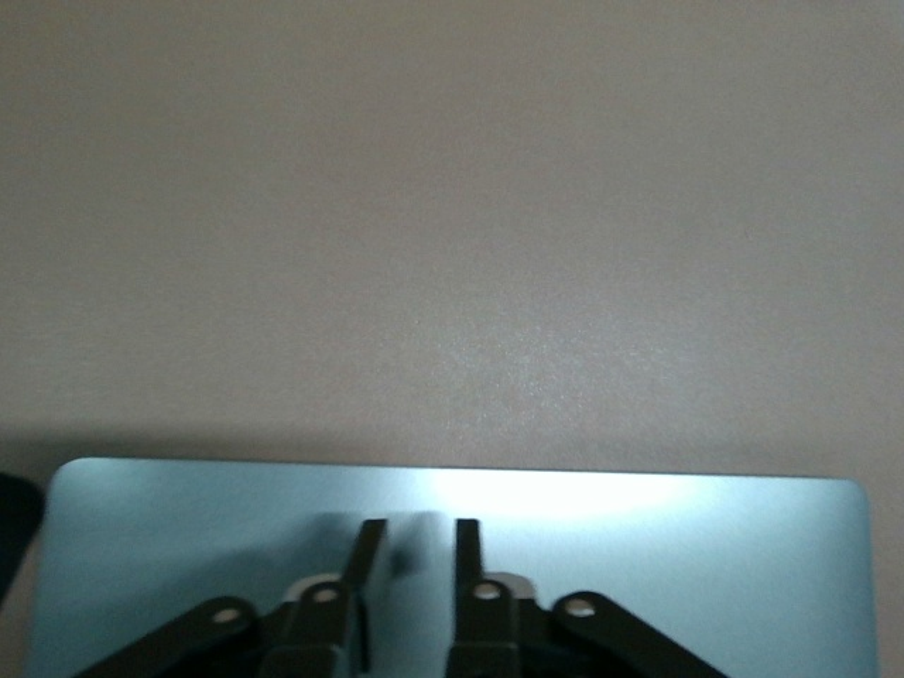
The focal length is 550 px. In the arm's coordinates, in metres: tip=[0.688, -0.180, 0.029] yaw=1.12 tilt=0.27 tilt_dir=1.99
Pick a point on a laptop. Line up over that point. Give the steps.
Laptop: pixel (749, 568)
Where the gripper would land: (413, 531)
Error right in the picture ≈ 0.133 m
Error up in the picture ≈ -0.022 m
Picture right, in the arm's axes = (cos(yaw), sin(yaw)) = (cos(1.12), sin(1.12)) = (0.436, 0.900)
Picture up, in the arm's axes = (-sin(yaw), cos(yaw)) = (-0.900, 0.436)
Move = error right * picture right + error up * picture up = 0.133 * (0.436, 0.900) + (-0.022) * (-0.900, 0.436) = (0.078, 0.110) m
Target = tip + move = (0.688, -0.180) + (0.078, 0.110) = (0.766, -0.070) m
Length of the move = sqrt(0.078^2 + 0.110^2) = 0.135 m
Lined up before moving (within 0.02 m)? 0.135 >= 0.02, so no
